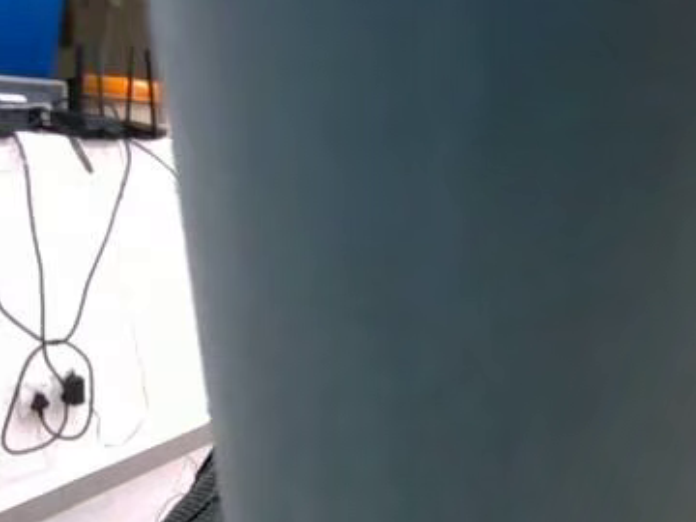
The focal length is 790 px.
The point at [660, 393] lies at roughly 4.4cm from the camera.
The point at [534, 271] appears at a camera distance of 4.3cm.
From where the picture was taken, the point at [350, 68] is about 4.2cm away.
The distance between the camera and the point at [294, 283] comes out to 4.9cm.
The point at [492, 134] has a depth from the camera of 4.0cm.
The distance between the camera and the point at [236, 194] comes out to 4.9cm.
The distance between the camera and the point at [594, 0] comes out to 3.7cm.
